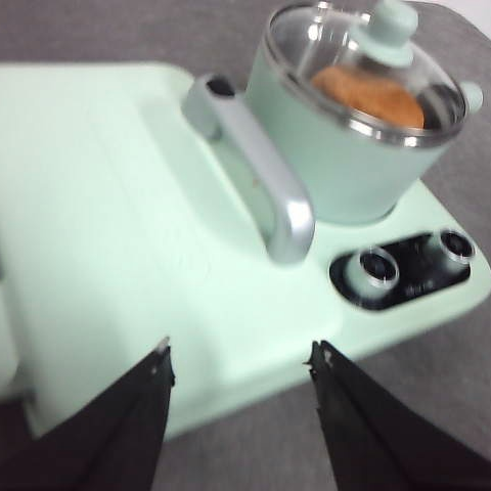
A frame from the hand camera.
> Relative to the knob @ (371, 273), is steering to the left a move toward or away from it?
away from
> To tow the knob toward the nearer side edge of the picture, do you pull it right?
yes
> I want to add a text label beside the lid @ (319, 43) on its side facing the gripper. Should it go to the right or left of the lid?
left
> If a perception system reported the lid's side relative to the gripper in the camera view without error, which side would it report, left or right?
right
